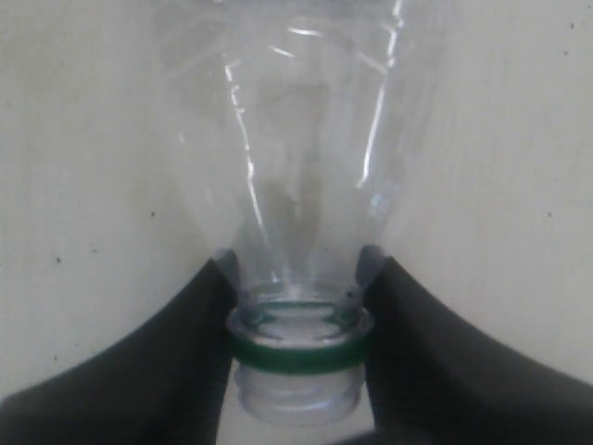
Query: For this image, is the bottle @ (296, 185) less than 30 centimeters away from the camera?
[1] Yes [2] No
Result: 1
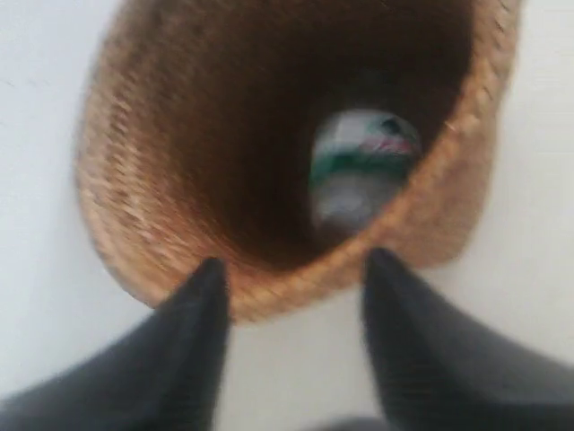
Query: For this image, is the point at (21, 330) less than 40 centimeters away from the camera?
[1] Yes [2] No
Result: 1
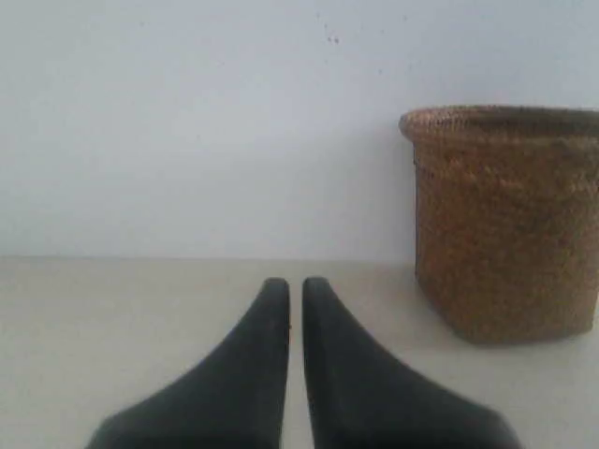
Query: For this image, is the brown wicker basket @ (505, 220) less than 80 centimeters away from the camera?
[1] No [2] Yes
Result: 2
